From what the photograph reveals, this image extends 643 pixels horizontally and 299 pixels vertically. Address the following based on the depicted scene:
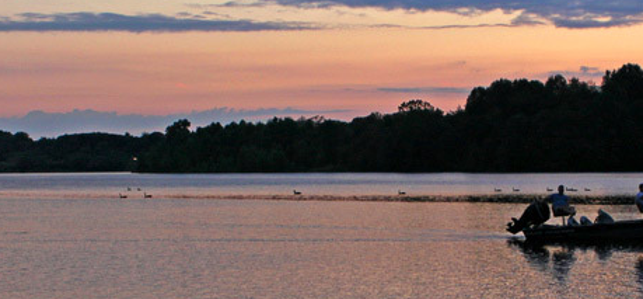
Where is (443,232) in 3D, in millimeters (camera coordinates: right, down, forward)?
(4678, 3174, 42044)

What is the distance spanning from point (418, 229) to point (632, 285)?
1963cm

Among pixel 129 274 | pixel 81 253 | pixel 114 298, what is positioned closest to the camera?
pixel 114 298

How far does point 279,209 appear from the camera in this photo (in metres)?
62.6

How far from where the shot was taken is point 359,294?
76.6ft

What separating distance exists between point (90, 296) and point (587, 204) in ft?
150

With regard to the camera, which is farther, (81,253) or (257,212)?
(257,212)

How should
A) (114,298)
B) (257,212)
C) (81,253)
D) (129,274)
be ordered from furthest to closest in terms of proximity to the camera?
(257,212) > (81,253) > (129,274) > (114,298)

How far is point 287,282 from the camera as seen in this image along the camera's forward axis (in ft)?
84.3

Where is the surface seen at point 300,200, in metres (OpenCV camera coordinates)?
(-1.41, 3.50, 76.87)

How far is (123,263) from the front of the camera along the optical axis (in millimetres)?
31407

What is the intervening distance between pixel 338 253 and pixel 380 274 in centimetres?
640

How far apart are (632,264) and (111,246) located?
17542 millimetres

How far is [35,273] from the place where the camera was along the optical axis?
29095 millimetres

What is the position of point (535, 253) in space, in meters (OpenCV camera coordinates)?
(6.49, 3.15, 33.00)

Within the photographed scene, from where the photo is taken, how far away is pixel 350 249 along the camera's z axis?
34854 mm

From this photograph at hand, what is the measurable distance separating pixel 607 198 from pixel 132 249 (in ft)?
139

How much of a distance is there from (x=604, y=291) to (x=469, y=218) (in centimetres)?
2796

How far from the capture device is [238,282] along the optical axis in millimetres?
25856

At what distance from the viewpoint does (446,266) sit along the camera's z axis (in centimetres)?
2907

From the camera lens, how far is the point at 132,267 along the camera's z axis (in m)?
30.1

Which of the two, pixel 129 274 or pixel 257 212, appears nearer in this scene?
pixel 129 274

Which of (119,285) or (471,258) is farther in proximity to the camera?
(471,258)
